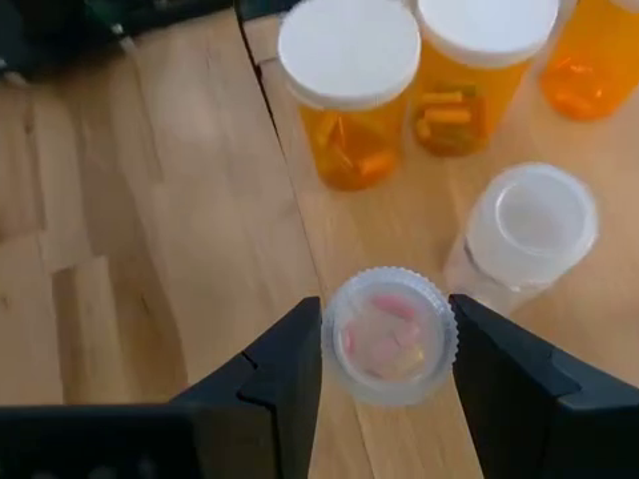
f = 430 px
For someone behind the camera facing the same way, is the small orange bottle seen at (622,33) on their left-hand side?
no
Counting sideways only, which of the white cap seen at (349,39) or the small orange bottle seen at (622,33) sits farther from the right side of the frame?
the white cap
